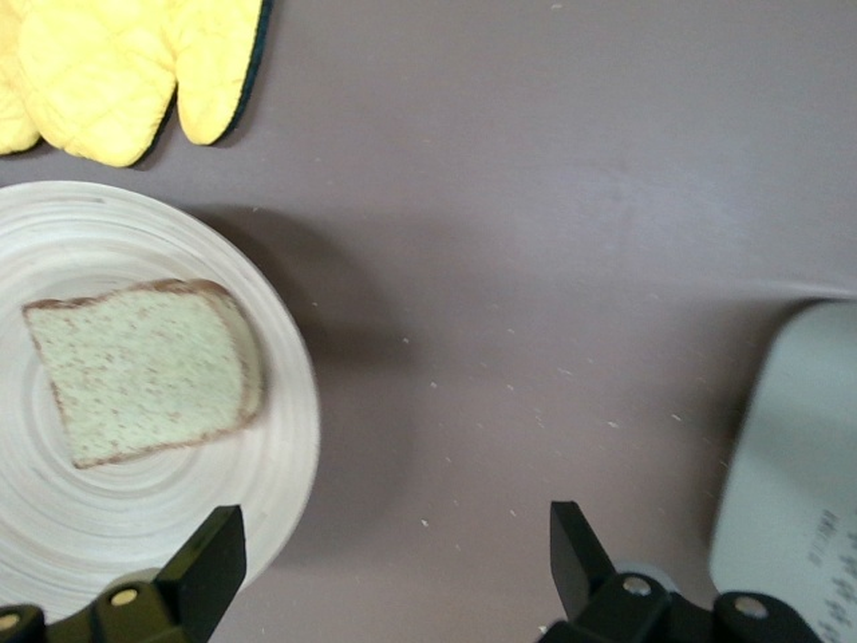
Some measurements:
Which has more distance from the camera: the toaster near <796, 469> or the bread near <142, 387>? The farther one is the bread.
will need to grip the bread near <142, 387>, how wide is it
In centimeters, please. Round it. Probably around 14cm.
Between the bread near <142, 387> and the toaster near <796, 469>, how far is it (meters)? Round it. 0.43m
